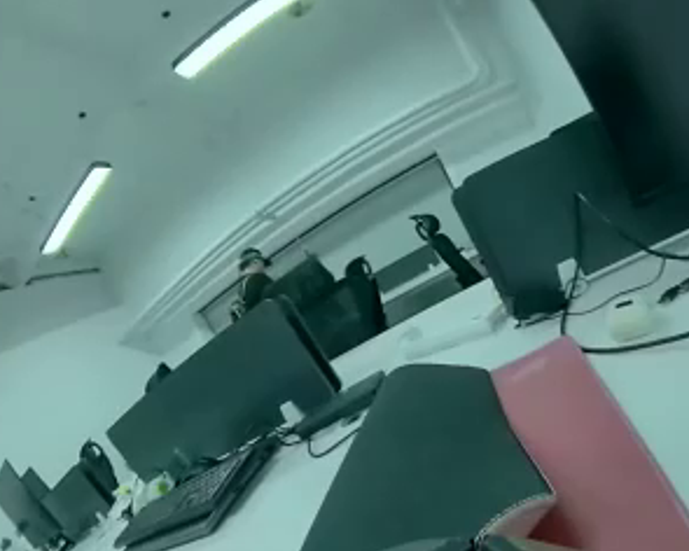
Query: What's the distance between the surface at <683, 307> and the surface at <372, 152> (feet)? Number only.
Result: 10.7
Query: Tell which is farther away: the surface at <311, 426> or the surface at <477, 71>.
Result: surface at <477, 71>
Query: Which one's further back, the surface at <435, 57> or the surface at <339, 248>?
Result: surface at <339, 248>
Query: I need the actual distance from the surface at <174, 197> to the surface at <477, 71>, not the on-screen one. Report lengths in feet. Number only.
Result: 11.4
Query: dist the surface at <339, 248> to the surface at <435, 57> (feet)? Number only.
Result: 7.1
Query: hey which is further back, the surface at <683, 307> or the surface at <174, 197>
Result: surface at <174, 197>
